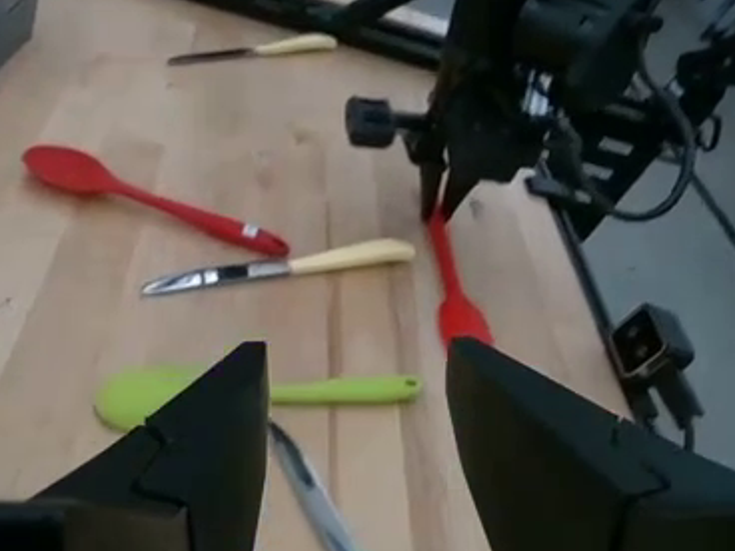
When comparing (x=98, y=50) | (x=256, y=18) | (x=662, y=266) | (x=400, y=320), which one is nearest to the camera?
(x=400, y=320)

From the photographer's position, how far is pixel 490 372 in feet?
0.30

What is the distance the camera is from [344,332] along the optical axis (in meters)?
0.44

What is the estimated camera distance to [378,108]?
1.604 feet

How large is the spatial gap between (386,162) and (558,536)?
0.55m

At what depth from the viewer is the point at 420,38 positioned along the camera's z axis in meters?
0.79

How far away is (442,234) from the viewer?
21.28 inches

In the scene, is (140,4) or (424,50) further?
(424,50)

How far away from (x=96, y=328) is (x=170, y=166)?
17.1 cm

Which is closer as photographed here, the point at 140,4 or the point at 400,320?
the point at 400,320

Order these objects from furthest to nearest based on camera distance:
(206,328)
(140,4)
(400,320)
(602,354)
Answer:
(140,4) > (602,354) > (400,320) > (206,328)

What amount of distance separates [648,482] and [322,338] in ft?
1.21

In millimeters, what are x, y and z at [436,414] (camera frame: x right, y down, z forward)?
(42, 87, 419)

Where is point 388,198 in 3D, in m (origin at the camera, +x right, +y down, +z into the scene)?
(0.017, -0.067, 0.565)

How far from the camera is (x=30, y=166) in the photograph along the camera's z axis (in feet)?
1.38

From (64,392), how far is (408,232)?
0.989 ft

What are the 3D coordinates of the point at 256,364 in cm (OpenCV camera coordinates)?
(-1.7, 1.3, 9.5)

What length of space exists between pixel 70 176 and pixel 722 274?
2396 millimetres

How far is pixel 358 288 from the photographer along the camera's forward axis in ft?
1.55

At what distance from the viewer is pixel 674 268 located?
228.5 cm

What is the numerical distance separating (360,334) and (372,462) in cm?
9.5

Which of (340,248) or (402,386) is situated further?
(340,248)

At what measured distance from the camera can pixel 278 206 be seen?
50.7 cm
